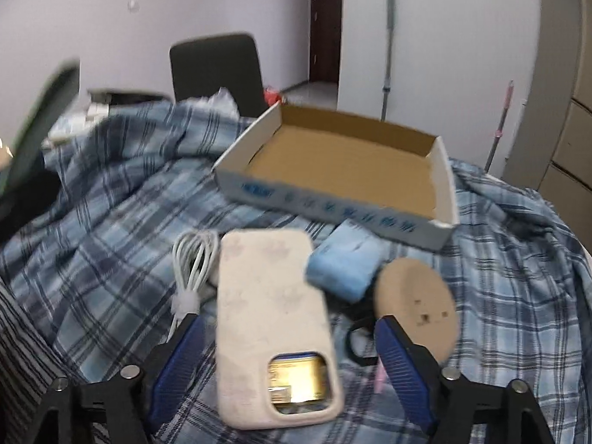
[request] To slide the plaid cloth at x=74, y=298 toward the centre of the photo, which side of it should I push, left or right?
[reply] Left
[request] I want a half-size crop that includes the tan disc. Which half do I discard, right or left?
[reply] Left
